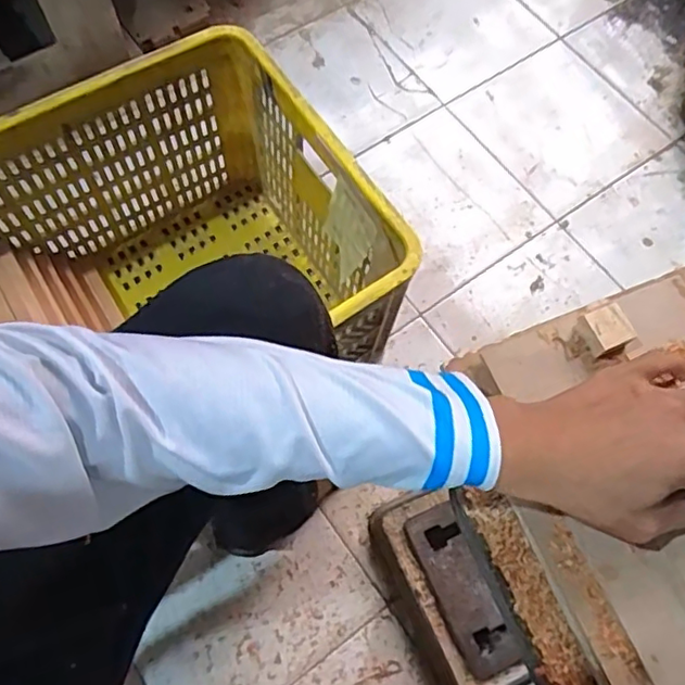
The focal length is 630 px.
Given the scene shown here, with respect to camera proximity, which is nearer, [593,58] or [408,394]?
[408,394]

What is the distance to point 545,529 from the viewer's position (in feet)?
1.26

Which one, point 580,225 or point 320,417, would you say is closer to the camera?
point 320,417

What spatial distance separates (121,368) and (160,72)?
22.60 inches

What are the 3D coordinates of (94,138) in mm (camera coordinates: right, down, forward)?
(-308, -254, 780)

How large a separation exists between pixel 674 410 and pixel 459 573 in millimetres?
501

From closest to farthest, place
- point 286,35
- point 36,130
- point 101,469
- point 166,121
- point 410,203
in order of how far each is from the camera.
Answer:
point 101,469 → point 36,130 → point 166,121 → point 410,203 → point 286,35

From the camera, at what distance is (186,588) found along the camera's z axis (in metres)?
0.81

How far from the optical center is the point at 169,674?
2.526 feet

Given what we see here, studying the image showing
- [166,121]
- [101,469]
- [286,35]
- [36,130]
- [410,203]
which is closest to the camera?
[101,469]

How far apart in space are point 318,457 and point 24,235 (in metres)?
0.69

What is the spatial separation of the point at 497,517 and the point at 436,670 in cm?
47.6

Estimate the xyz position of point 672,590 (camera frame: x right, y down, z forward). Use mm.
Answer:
(193, 145, 370)

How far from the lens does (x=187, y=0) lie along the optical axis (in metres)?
1.08

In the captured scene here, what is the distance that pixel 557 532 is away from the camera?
0.38 meters

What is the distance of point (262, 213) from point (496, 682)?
0.73 metres

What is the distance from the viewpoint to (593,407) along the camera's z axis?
360 millimetres

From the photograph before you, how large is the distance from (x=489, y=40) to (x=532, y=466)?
3.524 feet

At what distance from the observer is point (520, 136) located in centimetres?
109.9

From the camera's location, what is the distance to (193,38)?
75.2 centimetres

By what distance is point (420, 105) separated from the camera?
43.52 inches

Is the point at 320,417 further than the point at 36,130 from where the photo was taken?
No

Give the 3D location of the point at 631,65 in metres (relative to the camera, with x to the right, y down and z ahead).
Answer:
(0.545, -0.523, 1.186)
